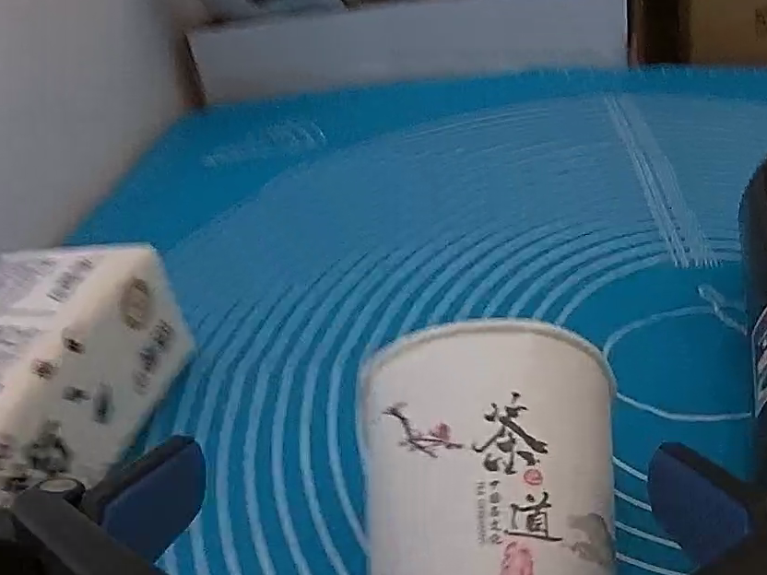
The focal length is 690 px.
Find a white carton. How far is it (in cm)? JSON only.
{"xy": [39, 380], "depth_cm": 18.1}
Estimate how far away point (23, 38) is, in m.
0.339
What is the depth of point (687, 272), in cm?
28.0
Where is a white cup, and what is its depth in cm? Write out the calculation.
Location: (484, 421)
Edges: (366, 485), (612, 485)
Size in the image = 612 - 366 = 246 px
True size ~ 5.4 cm
Depth = focal length * true size / size in the image = 690 * 5.4 / 246 = 15.1 cm
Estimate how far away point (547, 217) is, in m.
0.332
